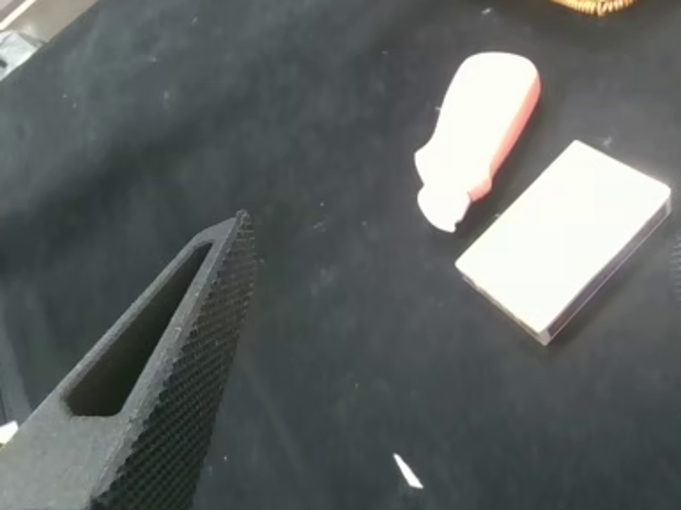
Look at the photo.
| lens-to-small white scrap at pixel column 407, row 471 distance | 278 millimetres. |
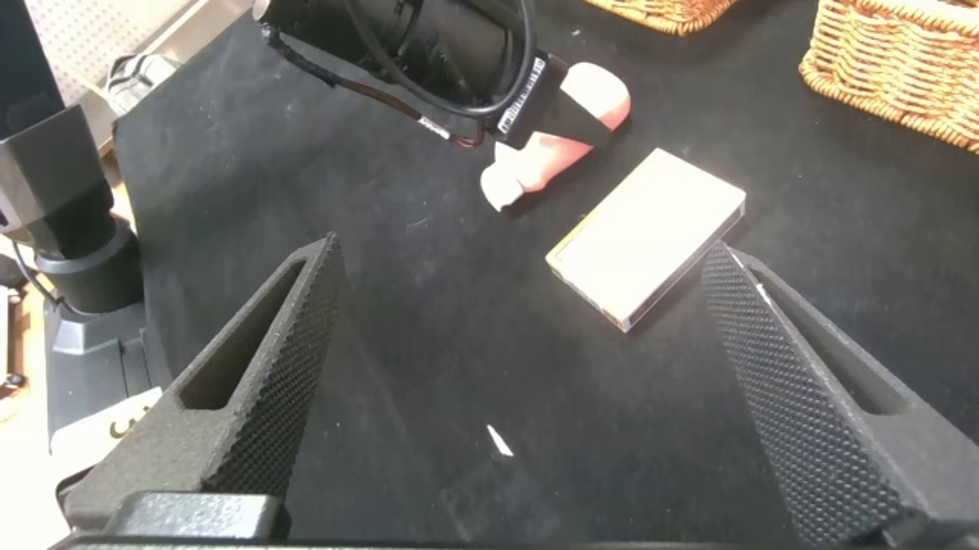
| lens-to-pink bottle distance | 321 millimetres. |
